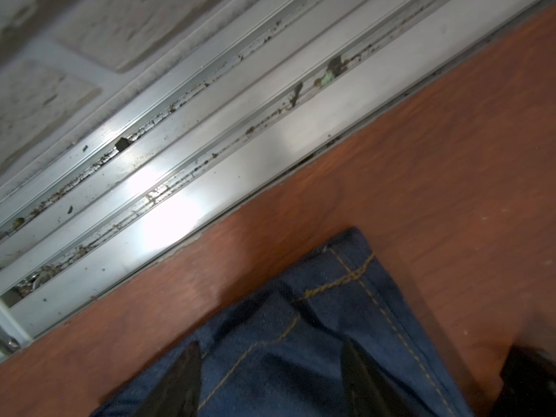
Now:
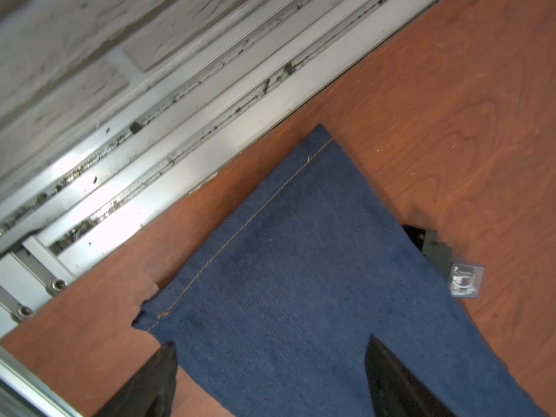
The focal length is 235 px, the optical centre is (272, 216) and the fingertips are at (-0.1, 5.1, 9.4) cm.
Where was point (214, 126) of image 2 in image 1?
[212, 153]
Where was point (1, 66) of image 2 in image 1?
out of view
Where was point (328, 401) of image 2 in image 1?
out of view
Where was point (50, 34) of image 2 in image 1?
out of view
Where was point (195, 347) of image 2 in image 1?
out of view
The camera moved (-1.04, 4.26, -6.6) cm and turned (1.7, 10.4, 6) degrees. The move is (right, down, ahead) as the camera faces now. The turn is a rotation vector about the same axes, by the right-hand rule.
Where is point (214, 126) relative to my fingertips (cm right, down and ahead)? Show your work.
Same point in image 1: (212, 153)
Lens distortion: small
Without the rotation = (212, 153) rotated by (-1.7, -10.4, -6) degrees = (158, 166)
Shift in x = 158 - 214 = -56 px
Pixels from centre = 158 - 272 = -114 px
Depth = (focal length * move right - pixels from centre * move ahead) / shift = (235 * (-1.04) - (-114) * (-6.6)) / (-56) = (-244.4 - 752.4) / (-56) = -996.8 / (-56) = 17.8 cm
Right of the camera ~ -4.4 cm
Down from the camera ~ -6.4 cm
Offset = (right, down, depth) - fingertips = (-4.4, -6.4, 17.8) - (-0.1, 5.1, 9.4) = (-4.3, -11.5, 8.4) cm
Would the fingertips close on that exact spot? no
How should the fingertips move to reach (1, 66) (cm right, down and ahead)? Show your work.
Same point in image 1: out of view, so can't triangulate
Depth ~ 9.9 cm
Right of the camera ~ -11.4 cm
Down from the camera ~ -5.9 cm
Offset = (right, down, depth) - fingertips = (-11.4, -5.9, 9.9) - (-0.1, 5.1, 9.4) = (-11.3, -11.0, 0.5) cm
Would the fingertips close on that exact spot? no
